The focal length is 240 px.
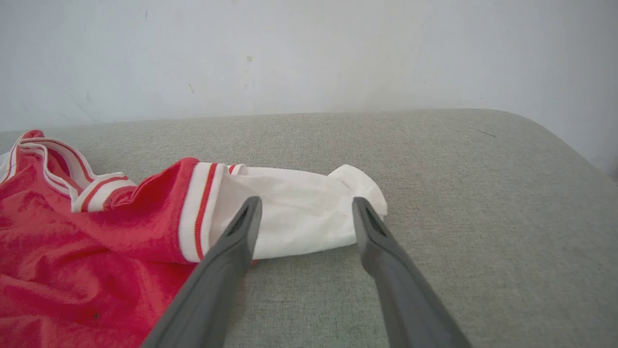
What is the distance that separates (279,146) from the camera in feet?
0.88

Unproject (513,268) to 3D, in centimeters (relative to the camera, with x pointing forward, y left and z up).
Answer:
(15.2, -13.7, -6.3)

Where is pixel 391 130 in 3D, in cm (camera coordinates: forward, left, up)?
(29.4, -10.5, 5.3)

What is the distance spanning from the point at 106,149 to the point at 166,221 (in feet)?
0.75

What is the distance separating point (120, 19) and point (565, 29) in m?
0.72

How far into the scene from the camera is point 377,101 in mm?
453

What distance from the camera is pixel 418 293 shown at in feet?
0.20

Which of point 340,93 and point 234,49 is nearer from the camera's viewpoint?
point 234,49

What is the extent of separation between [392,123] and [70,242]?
1.104 ft

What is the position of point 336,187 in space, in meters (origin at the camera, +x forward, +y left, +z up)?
(0.178, -0.022, -0.011)

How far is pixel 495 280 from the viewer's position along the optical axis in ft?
0.48

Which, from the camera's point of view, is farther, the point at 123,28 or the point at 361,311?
the point at 123,28

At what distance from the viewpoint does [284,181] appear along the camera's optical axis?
168 millimetres

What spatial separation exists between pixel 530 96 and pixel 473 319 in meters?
0.50

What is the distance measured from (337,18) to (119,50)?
379 millimetres

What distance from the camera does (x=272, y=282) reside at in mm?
150

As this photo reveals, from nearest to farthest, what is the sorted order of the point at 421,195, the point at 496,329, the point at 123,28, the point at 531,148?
the point at 496,329, the point at 421,195, the point at 531,148, the point at 123,28

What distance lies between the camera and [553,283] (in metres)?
0.14

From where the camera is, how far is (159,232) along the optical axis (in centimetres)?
13.1

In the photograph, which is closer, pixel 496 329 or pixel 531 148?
pixel 496 329

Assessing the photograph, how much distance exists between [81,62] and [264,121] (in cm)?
39.3

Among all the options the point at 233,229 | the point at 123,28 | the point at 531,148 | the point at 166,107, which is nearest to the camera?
the point at 233,229

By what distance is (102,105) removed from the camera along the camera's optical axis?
1.585ft
